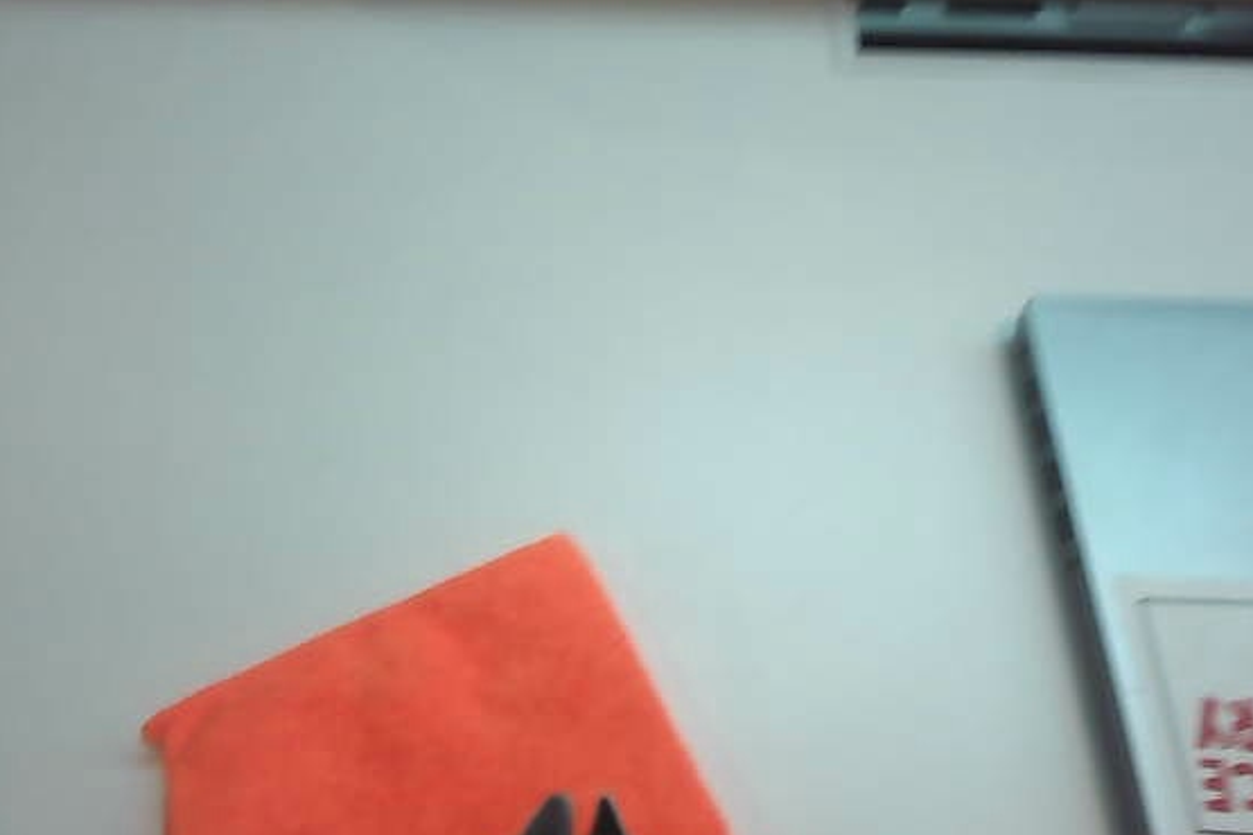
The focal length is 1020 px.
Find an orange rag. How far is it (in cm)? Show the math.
Pixel: (357, 777)
Endpoints: (161, 752), (685, 752)
Size in the image = 685 - 161 = 524 px
Physical size ~ 16.4 cm
Depth = focal length * physical size / size in the image = 1020 * 16.4 / 524 = 31.9 cm
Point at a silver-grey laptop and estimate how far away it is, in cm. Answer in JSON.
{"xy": [1211, 432], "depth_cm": 39.2}
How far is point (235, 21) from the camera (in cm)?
57.2
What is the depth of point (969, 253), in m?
0.478
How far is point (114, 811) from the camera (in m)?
0.326
